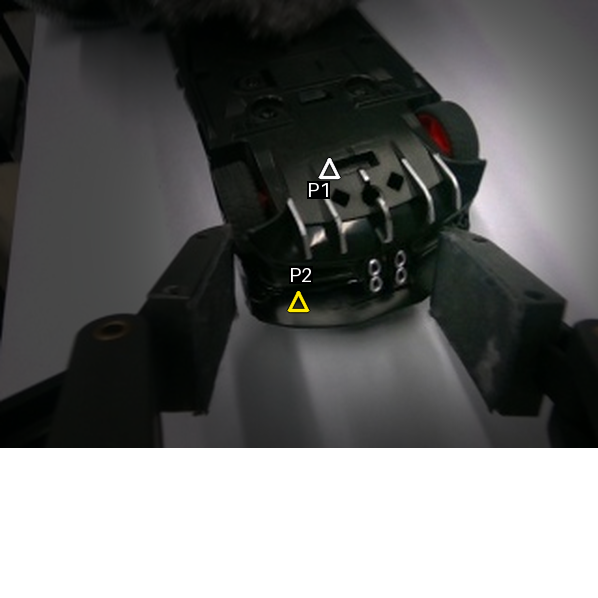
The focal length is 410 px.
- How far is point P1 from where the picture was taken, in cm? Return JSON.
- {"answer_cm": 9.2}
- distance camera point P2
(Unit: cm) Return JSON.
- {"answer_cm": 9.2}
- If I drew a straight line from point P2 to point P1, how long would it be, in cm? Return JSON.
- {"answer_cm": 3.1}
